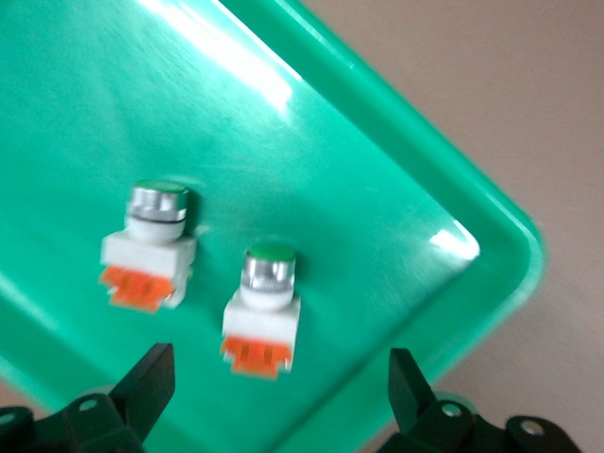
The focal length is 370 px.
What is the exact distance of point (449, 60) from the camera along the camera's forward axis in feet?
0.588

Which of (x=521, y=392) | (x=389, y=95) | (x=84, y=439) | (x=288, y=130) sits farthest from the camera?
(x=521, y=392)

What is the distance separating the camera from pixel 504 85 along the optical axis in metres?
0.181

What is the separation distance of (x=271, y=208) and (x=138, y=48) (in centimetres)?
10.6

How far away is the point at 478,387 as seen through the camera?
0.717 feet

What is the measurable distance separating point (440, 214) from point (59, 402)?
0.782 ft

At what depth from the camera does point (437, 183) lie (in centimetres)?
18.1

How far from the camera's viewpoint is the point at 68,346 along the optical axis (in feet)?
0.737

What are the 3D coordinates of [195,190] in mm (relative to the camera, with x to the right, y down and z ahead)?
(-60, -22, 200)

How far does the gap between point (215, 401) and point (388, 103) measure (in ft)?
0.657

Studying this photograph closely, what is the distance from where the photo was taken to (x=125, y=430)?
0.087 metres

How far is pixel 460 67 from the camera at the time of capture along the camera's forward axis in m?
0.180

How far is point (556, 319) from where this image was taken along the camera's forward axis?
20.7 cm

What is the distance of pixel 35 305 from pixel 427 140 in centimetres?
24.2

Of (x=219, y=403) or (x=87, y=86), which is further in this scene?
(x=219, y=403)

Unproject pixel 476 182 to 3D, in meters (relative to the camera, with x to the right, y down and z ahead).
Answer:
(0.077, -0.022, 0.164)

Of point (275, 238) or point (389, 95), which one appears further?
point (275, 238)

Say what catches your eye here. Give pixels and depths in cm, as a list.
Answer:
- green tray (396,189): 19.4 cm
